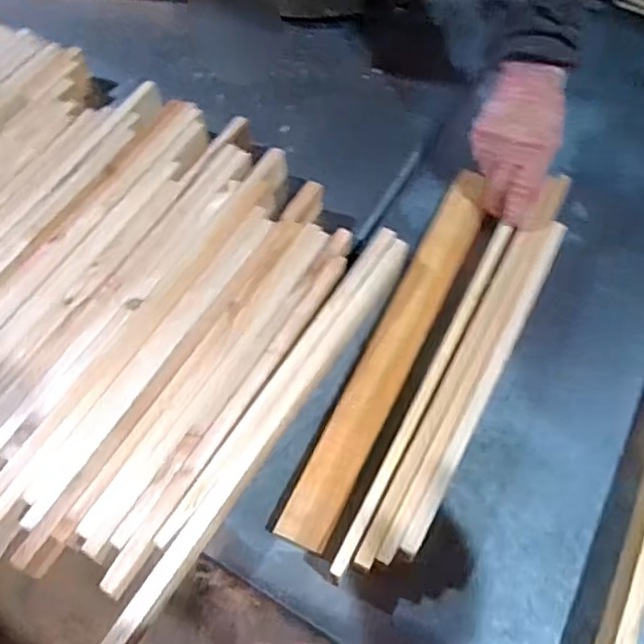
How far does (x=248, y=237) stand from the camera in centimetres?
70.2

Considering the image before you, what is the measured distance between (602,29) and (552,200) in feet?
1.276

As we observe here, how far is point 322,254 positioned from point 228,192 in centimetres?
14.7

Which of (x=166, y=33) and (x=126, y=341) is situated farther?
(x=166, y=33)

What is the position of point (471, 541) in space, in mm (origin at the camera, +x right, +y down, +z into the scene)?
(144, 211, 585)

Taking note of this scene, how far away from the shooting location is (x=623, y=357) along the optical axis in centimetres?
70.1

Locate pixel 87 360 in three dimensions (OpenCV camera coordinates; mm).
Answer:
(-242, 40, 628)

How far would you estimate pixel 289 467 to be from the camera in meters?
0.623

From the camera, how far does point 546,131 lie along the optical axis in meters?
0.694

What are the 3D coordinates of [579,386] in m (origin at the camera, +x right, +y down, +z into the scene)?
(0.286, 0.071, 0.676)

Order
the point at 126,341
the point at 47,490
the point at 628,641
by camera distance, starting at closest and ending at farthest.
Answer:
1. the point at 628,641
2. the point at 47,490
3. the point at 126,341

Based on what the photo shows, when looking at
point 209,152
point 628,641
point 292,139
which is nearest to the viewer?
point 628,641

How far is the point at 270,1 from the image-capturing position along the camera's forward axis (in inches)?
36.12

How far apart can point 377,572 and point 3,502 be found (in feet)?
1.133

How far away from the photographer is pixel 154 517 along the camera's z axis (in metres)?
0.547

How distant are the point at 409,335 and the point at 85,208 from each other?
405 millimetres

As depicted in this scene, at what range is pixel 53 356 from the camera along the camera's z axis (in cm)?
63.0

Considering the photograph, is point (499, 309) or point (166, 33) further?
point (166, 33)

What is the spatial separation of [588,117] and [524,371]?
0.428m

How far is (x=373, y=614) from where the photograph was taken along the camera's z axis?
55.2cm

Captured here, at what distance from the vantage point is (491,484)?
0.611 meters

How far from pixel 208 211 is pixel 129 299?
5.59 inches

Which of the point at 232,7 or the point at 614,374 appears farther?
the point at 232,7
